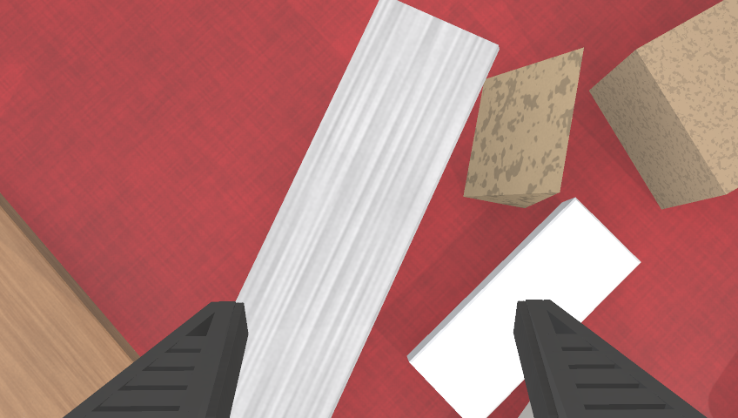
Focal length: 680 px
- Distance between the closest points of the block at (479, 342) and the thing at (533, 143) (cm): 0.7 cm
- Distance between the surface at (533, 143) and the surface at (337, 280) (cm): 10.7 cm
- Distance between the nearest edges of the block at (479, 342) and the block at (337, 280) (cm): 1.7 cm
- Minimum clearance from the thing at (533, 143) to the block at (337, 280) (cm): 1.0 cm
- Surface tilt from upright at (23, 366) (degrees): 90°
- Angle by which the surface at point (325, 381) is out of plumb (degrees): 90°
